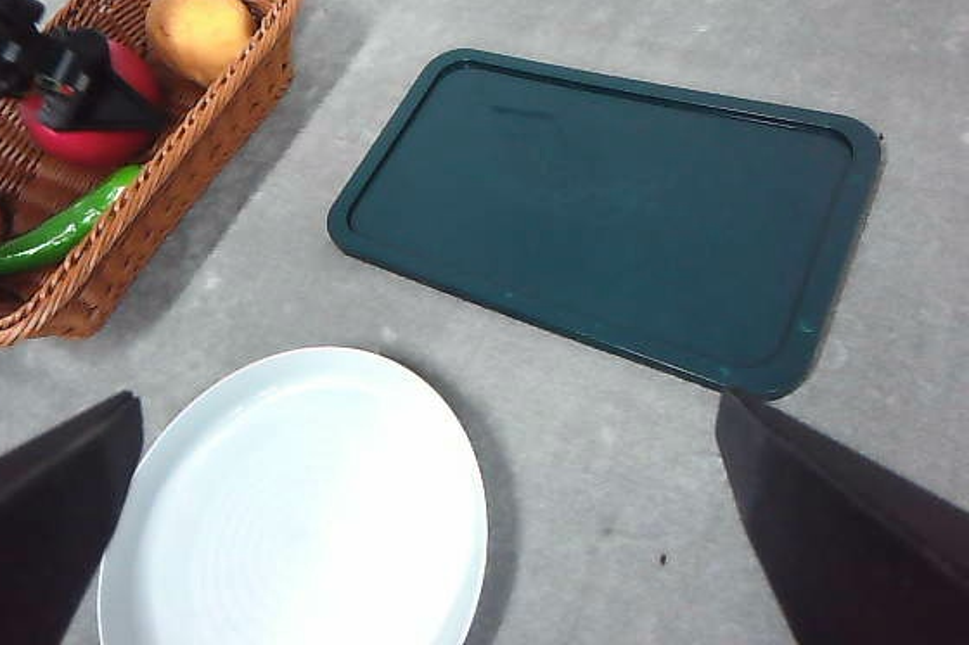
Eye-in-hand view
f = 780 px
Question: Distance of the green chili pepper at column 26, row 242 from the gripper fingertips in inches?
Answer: 16.8 in

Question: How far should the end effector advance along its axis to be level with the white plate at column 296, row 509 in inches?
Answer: 7.5 in

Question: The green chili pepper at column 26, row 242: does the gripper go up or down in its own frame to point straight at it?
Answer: Down

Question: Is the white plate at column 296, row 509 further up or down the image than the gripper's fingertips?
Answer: Down

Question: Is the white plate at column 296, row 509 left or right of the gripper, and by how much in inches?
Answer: Left 2.5 in

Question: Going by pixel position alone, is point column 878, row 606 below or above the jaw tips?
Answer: Below

